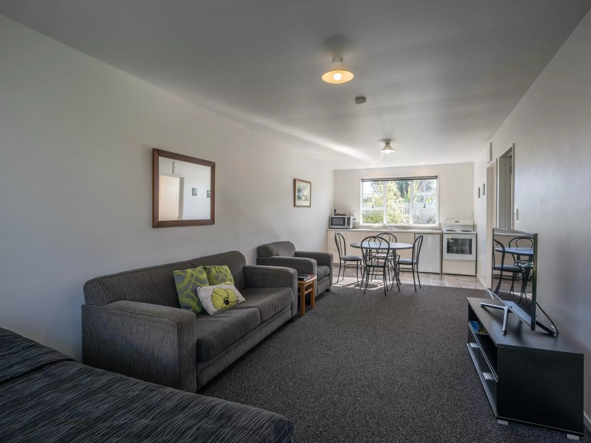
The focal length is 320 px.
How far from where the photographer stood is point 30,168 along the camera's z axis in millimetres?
2018

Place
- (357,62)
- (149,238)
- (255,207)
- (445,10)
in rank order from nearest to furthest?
(445,10), (357,62), (149,238), (255,207)

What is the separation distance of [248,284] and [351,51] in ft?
8.66

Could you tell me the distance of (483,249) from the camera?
5431 mm

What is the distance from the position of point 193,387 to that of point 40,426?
1053 mm

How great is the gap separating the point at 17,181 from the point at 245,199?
2586 millimetres

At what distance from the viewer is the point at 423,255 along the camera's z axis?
22.3 ft

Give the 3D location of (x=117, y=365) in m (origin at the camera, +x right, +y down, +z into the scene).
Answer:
(-1.17, 0.94, 2.11)

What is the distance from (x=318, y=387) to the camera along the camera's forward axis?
231cm

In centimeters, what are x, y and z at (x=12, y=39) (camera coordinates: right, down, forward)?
(-171, -110, 194)

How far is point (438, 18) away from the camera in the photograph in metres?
1.88

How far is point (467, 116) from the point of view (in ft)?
12.4

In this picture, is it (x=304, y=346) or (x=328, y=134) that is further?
(x=328, y=134)

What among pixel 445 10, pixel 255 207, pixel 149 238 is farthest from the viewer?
pixel 255 207

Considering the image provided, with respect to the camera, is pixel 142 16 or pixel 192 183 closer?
pixel 142 16

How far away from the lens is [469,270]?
644 cm

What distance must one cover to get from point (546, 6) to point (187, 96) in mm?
2783

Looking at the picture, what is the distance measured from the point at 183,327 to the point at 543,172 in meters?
2.88

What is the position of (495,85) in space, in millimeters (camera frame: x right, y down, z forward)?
(1765, -1201, 2884)

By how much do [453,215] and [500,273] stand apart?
186 inches

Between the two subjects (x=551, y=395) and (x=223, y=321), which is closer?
(x=551, y=395)

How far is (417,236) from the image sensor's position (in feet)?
22.6

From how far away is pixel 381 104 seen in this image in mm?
3336
